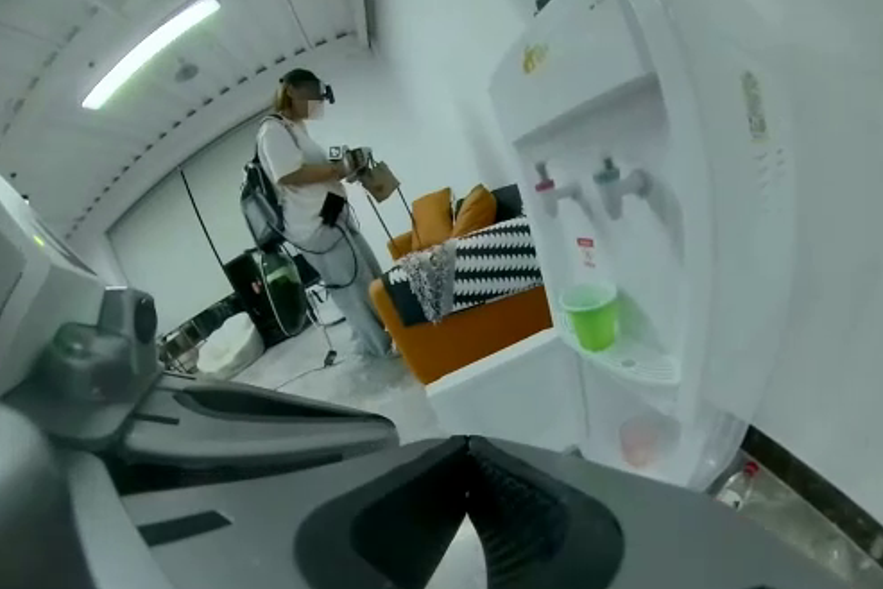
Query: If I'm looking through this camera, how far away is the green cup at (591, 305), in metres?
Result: ~0.33 metres
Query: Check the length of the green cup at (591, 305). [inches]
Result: ~3 inches
